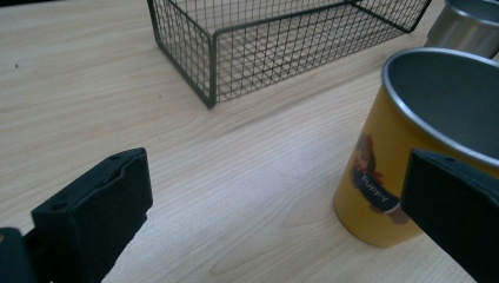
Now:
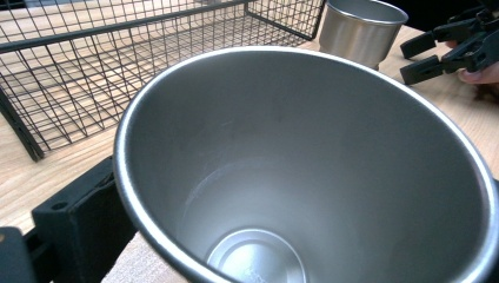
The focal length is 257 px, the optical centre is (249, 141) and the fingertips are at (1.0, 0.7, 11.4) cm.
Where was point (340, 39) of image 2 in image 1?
[451, 36]
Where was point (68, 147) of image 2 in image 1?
[228, 102]
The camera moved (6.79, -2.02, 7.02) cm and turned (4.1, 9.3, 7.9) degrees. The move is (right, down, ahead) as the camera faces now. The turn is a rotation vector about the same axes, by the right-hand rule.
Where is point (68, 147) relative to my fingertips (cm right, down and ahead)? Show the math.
Same point in image 1: (228, 102)
Lens distortion: small
Corrected for the turn = (228, 102) rotated by (-4.1, -9.3, -7.9) degrees = (181, 126)
Parallax in x = 181 - 68 = 113 px
Pixels from centre = 181 - 249 = -68 px
Depth = (focal length · move right - pixels from centre · move ahead) / parallax = (257 · 6.79 - (-68) · 7.02) / 113 = (1745.03 - (-477.36)) / 113 = 2222.39 / 113 = 19.7 cm
Right of the camera ≈ -14.1 cm
Down from the camera ≈ 0.5 cm
Offset = (right, down, depth) - fingertips = (-14.1, 0.5, 19.7) - (1.0, 0.7, 11.4) = (-15.1, -0.2, 8.3) cm
Between the fingers? no
